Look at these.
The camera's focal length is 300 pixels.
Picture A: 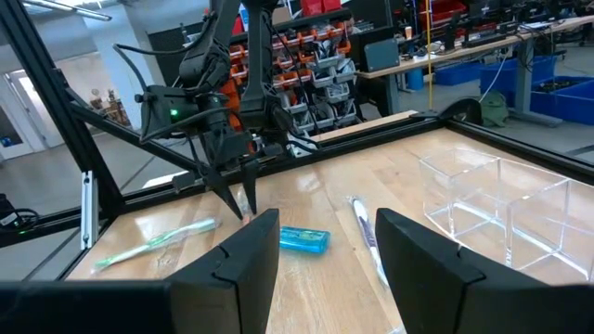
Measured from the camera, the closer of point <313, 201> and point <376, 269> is point <376, 269>.
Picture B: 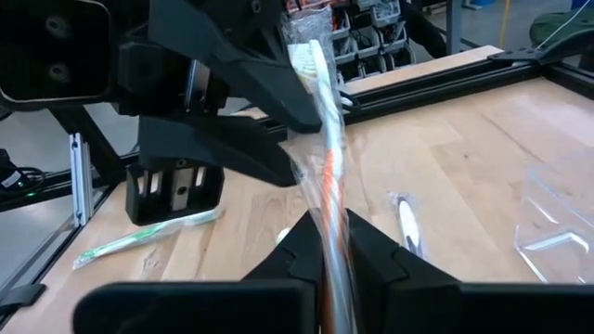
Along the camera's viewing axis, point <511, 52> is 1.6 feet out.
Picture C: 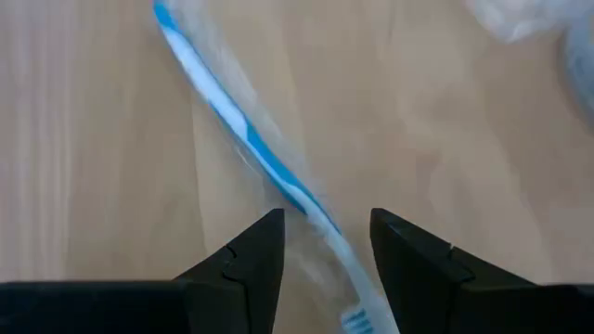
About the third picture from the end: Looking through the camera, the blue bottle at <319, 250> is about 1.2 feet away.
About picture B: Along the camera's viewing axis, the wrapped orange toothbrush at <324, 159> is 0.3 feet out.
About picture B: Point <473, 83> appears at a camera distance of 1.5 feet.
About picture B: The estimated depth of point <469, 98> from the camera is 1.5 feet.
